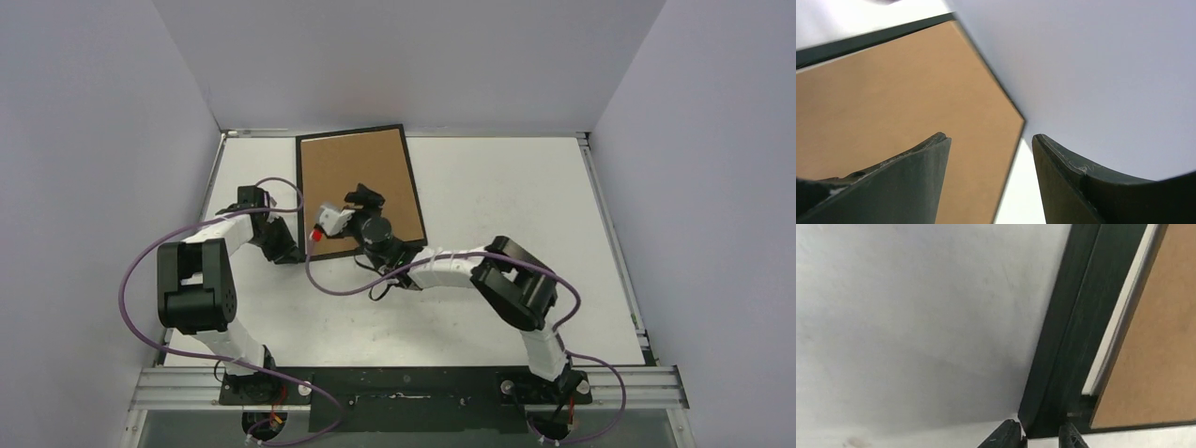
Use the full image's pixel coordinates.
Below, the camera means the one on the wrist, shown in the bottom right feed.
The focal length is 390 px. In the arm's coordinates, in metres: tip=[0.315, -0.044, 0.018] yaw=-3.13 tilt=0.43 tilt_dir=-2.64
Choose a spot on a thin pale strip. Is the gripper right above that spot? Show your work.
Thin pale strip: pixel (1120, 308)
Spot straight below the gripper: (1036, 422)
Error right in the picture ≈ 0.031 m
Error up in the picture ≈ 0.043 m
Picture right, in the arm's axes = (cos(yaw), sin(yaw)) = (cos(-3.13), sin(-3.13)) = (-1.000, -0.012)
Picture up, in the arm's axes = (-sin(yaw), cos(yaw)) = (0.012, -1.000)
Move = error right · picture right + error up · picture up = 0.031 · (-1.000, -0.012) + 0.043 · (0.012, -1.000) = (-0.030, -0.043) m
Target = tip + move = (0.315, -0.044) + (-0.030, -0.043) = (0.285, -0.087) m
Length of the move = √((-0.030)² + (-0.043)²) = 0.052 m
Lined up (within 0.02 m)? 0.052 ≥ 0.02, so no
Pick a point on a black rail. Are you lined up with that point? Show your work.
Black rail: pixel (1069, 342)
Spot straight below the gripper: (1036, 422)
Error right in the picture ≈ 0.013 m
Error up in the picture ≈ 0.033 m
Picture right, in the arm's axes = (cos(yaw), sin(yaw)) = (cos(-3.13), sin(-3.13)) = (-1.000, -0.012)
Picture up, in the arm's axes = (-sin(yaw), cos(yaw)) = (0.012, -1.000)
Move = error right · picture right + error up · picture up = 0.013 · (-1.000, -0.012) + 0.033 · (0.012, -1.000) = (-0.013, -0.033) m
Target = tip + move = (0.315, -0.044) + (-0.013, -0.033) = (0.302, -0.077) m
Length of the move = √((-0.013)² + (-0.033)²) = 0.035 m
Lined up (within 0.02 m)? 0.035 ≥ 0.02, so no
